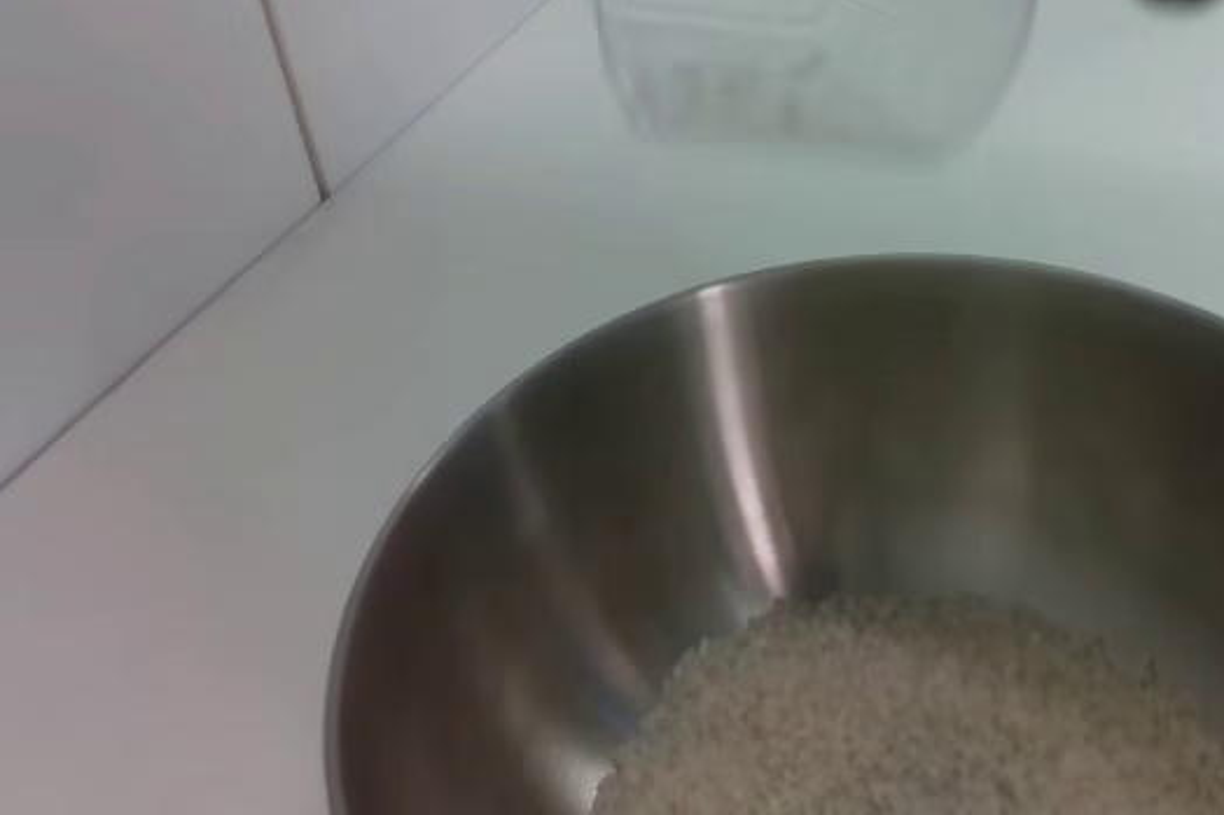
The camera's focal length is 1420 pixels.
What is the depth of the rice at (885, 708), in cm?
33.5
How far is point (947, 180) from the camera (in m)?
0.541
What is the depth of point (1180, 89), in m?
0.580
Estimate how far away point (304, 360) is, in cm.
48.8
